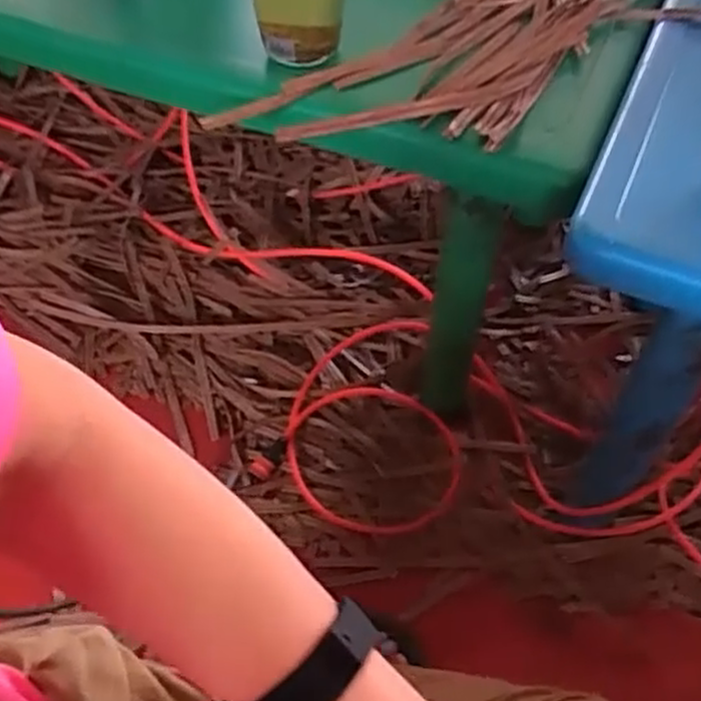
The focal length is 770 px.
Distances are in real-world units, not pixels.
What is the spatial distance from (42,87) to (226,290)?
1.789 ft

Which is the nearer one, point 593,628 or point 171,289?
point 593,628

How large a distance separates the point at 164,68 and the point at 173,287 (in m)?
0.478

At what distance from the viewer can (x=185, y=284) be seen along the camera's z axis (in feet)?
3.778

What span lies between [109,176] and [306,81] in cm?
69.9

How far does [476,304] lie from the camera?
0.887 meters

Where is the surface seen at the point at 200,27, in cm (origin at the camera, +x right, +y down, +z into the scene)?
(-13.5, -29.1, 72.7)

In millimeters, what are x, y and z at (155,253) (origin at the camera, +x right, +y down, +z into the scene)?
(-291, -143, 1176)

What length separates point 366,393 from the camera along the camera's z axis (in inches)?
39.50

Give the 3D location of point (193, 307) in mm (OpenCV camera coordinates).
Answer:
(-227, -60, 1133)

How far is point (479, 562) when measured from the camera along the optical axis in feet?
2.907

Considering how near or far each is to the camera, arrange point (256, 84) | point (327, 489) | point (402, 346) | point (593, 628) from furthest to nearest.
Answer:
point (402, 346), point (327, 489), point (593, 628), point (256, 84)

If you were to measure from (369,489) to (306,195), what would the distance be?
515mm

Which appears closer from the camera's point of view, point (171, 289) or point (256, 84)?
point (256, 84)

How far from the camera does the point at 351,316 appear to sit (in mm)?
1117

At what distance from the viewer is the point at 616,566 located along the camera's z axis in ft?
2.900

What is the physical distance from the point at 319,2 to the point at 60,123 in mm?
699

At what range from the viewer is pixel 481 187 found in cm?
64.2

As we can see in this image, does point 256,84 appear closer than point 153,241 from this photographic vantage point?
Yes

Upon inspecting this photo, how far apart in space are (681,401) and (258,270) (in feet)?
2.161

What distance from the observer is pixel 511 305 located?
3.759 feet

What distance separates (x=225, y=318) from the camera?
3.654ft

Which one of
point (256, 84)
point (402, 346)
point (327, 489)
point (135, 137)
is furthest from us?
point (135, 137)
